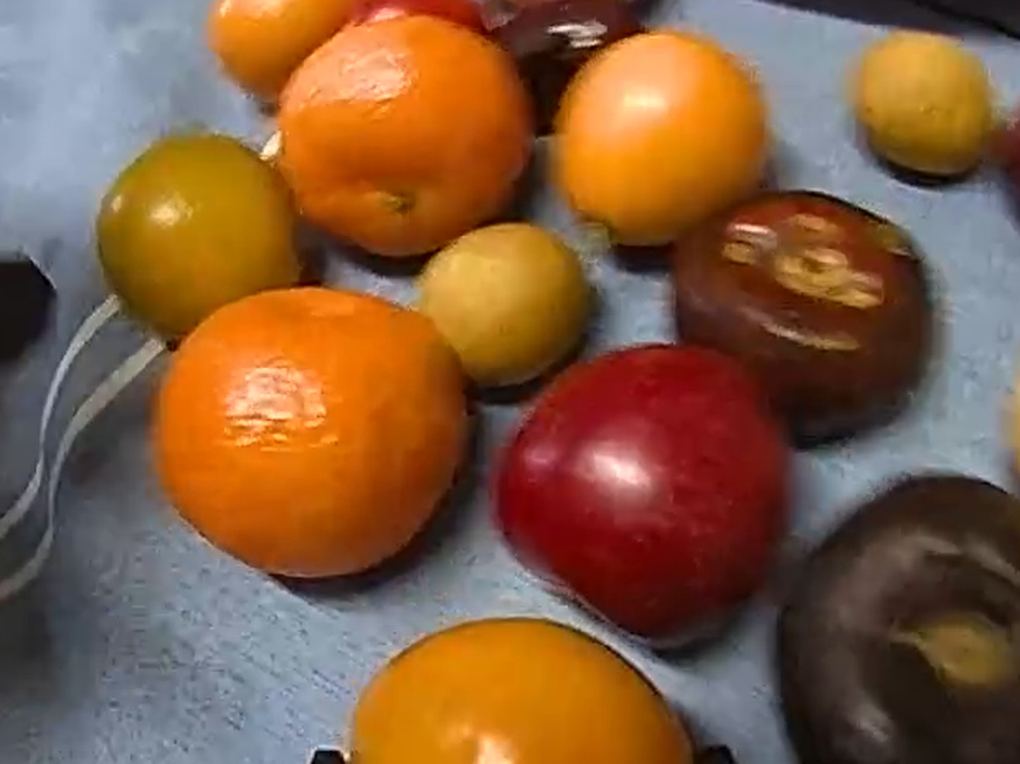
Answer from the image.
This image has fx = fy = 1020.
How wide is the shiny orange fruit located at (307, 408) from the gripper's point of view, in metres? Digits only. 0.046
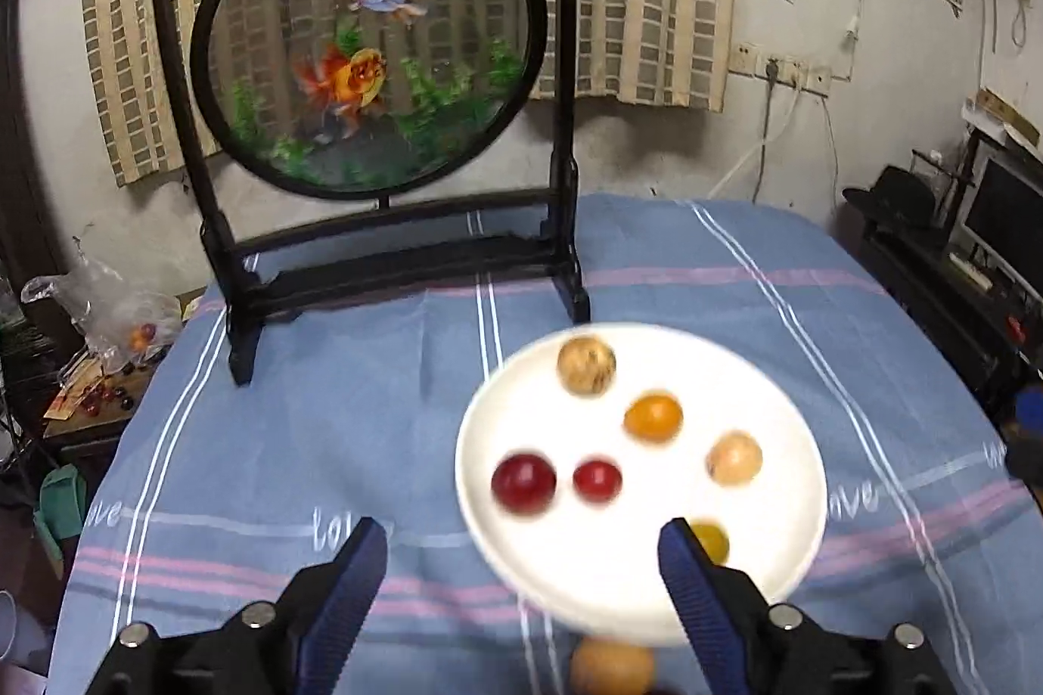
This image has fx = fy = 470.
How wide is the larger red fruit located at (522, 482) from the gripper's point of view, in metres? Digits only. 0.038
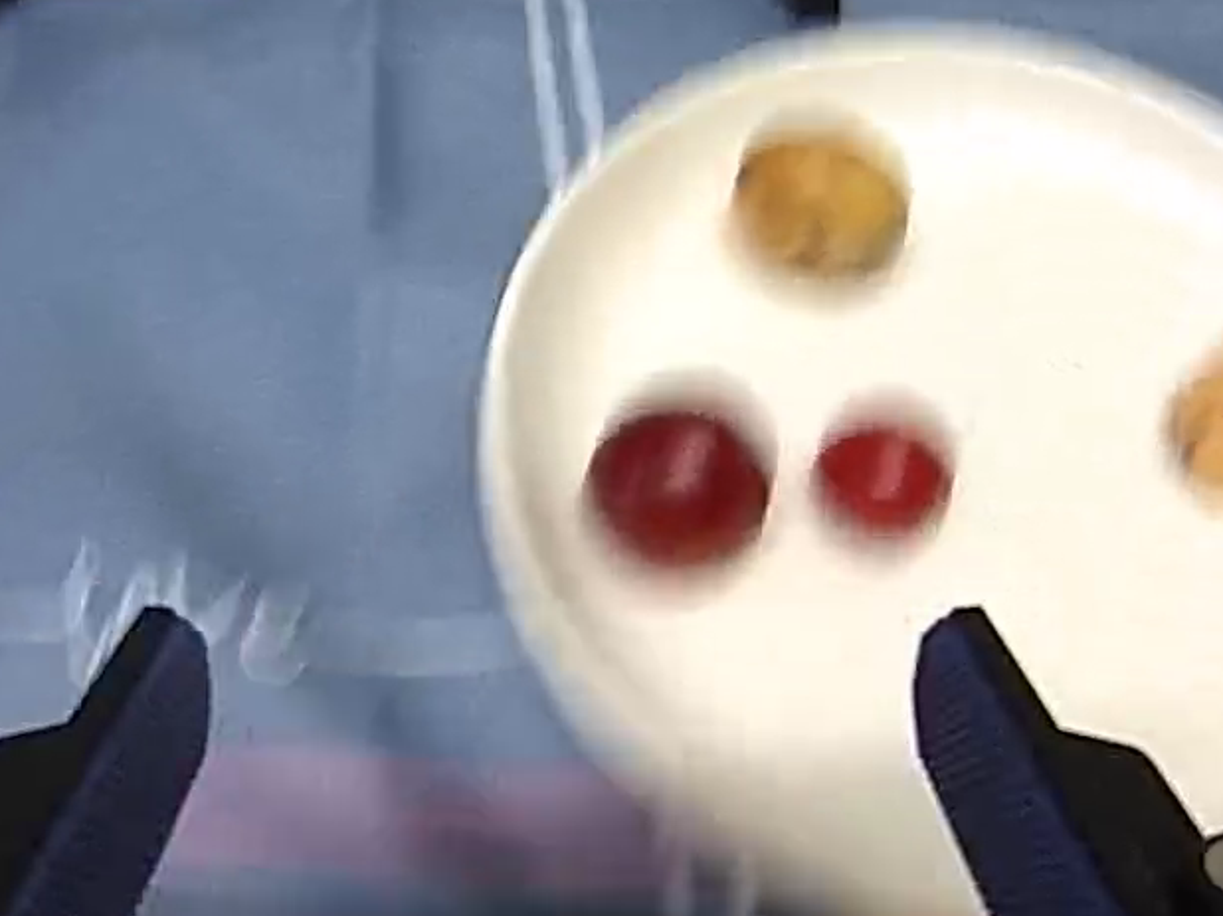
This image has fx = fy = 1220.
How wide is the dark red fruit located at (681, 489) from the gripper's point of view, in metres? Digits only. 0.034
